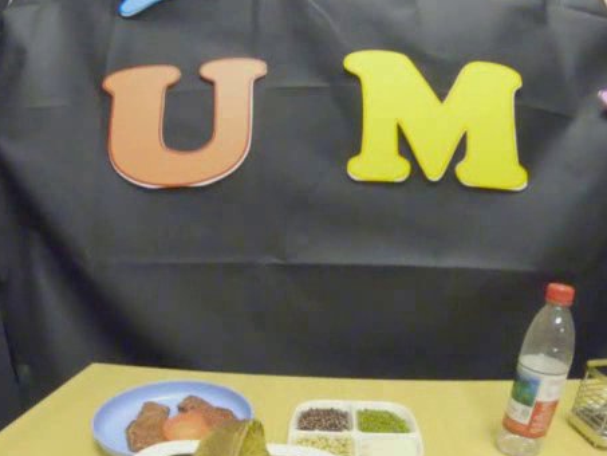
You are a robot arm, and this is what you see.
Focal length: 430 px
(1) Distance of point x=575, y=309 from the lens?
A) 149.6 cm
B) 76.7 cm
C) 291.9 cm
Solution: B
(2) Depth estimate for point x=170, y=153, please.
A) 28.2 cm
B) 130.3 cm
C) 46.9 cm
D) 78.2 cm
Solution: D
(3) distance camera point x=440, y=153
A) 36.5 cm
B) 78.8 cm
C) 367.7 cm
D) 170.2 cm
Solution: B
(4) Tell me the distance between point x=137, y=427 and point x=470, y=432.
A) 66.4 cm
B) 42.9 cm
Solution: B
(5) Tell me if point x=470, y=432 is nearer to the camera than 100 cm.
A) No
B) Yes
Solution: B
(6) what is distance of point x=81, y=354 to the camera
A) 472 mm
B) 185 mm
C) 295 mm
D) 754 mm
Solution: D
